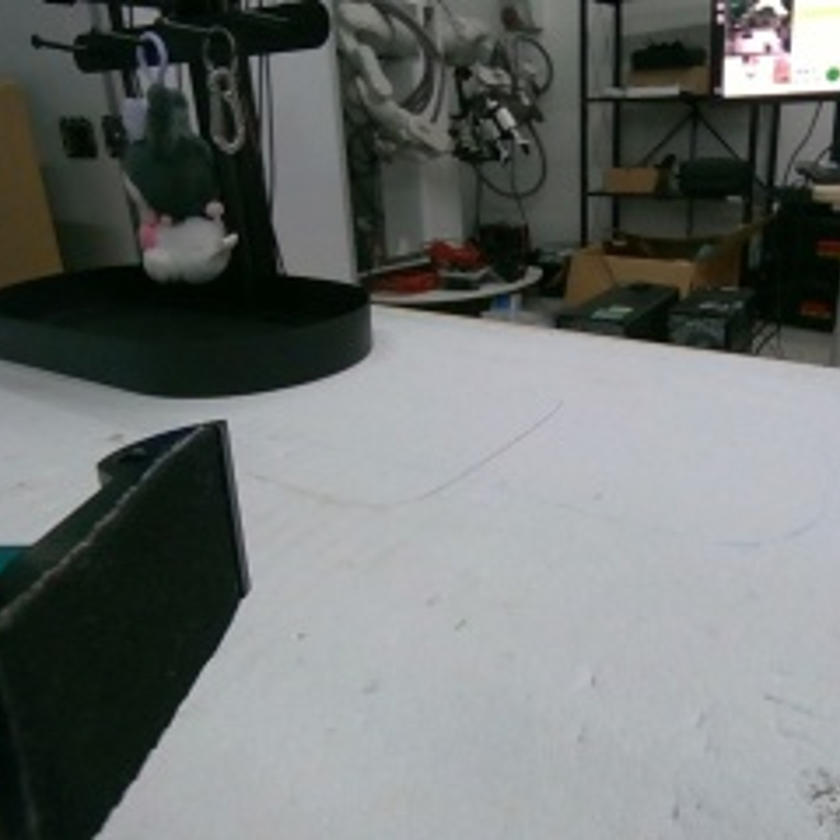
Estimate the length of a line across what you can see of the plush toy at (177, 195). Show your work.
Physical span ≈ 12.2 cm
Edges: (152, 85), (197, 280)
Apparent span = √((197 − 152)² + (280 − 85)²) = 200 px
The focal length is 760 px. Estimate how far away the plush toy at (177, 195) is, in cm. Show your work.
Distance from the camera = focal length × physical span / apparent span = 760 × 12.2 / 200 = 46.4 cm
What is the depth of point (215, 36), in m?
0.45
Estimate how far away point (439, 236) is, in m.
3.21
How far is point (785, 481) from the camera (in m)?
0.29
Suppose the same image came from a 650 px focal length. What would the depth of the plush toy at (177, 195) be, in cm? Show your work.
Distance from the camera = focal length × physical span / apparent span = 650 × 12.2 / 200 = 39.6 cm
